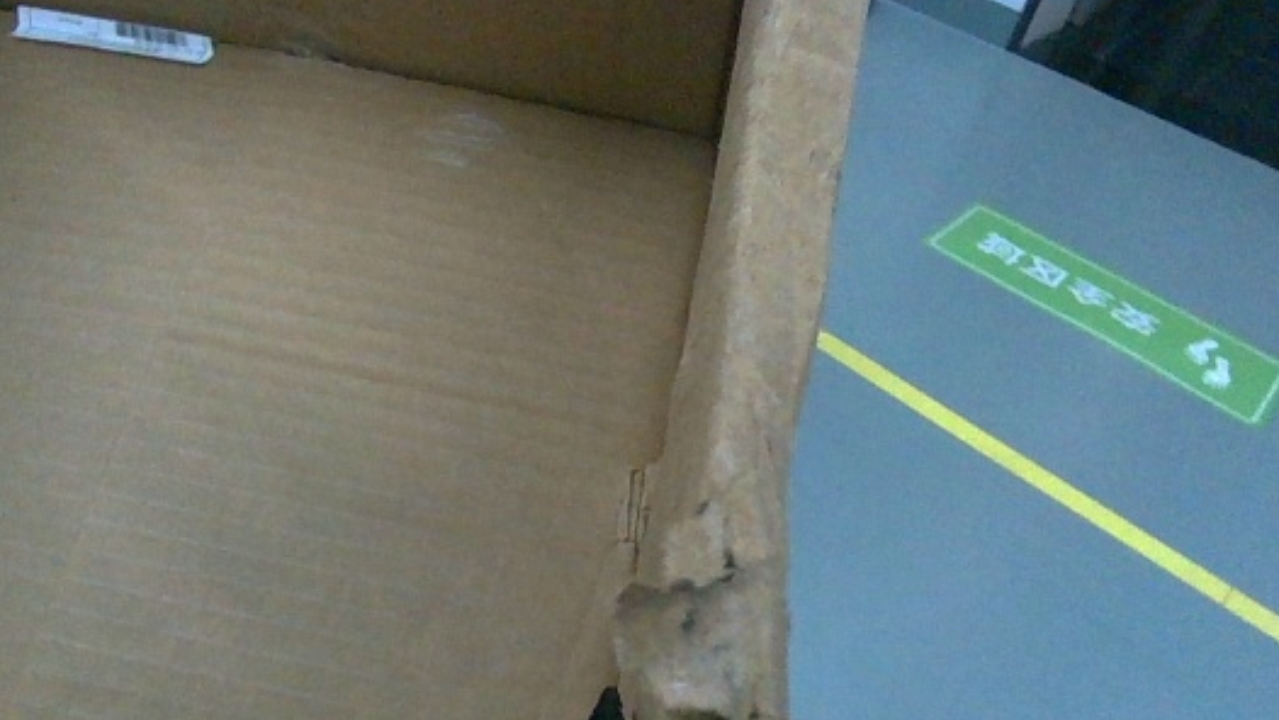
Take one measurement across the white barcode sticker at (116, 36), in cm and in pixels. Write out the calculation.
Real size ~ 6.6 cm
Opposite edges: (16, 21), (216, 52)
Size in the image = sqrt((216 - 16)**2 + (52 - 21)**2) = 202 px
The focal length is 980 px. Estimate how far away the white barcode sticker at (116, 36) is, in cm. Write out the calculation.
Distance from the camera = focal length * real size / size in the image = 980 * 6.6 / 202 = 32.0 cm
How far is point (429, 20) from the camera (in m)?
0.28
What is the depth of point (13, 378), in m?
0.27
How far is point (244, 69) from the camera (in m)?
0.31
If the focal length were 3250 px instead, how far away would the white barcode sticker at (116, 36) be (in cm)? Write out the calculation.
Distance from the camera = focal length * real size / size in the image = 3250 * 6.6 / 202 = 106.2 cm
